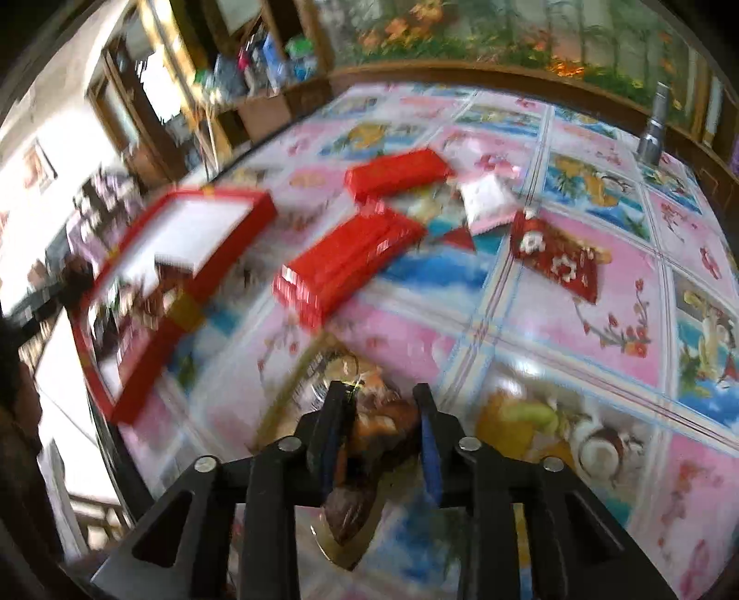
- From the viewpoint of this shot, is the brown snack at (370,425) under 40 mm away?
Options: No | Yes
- No
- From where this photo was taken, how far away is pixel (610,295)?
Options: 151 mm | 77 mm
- 151 mm
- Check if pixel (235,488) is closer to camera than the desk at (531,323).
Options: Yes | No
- Yes
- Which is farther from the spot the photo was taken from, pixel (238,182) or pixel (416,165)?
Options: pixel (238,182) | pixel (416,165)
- pixel (238,182)
